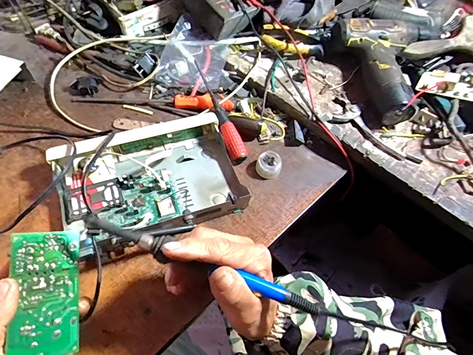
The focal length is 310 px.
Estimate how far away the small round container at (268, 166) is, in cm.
43.1
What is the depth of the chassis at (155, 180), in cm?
39.3
